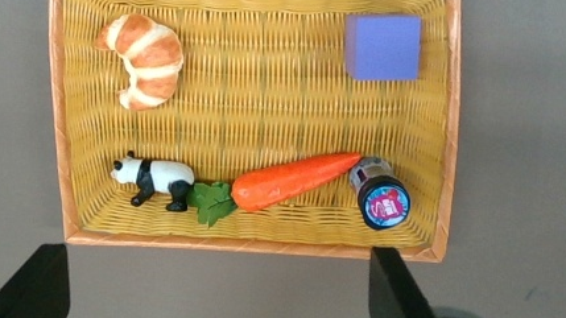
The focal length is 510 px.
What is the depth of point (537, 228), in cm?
58.2
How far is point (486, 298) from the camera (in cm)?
59.7
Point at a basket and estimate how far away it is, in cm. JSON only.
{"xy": [265, 96], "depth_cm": 56.3}
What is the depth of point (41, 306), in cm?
13.2
